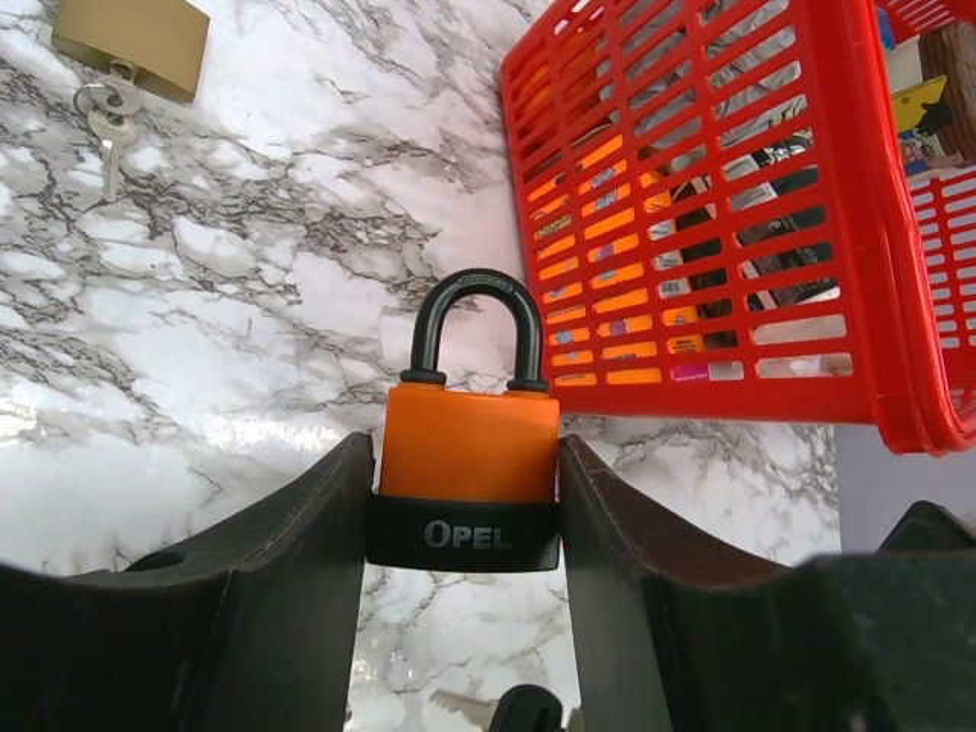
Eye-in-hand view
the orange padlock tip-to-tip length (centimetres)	6.9
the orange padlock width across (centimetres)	4.0
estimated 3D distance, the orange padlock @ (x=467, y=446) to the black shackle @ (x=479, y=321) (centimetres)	26.3
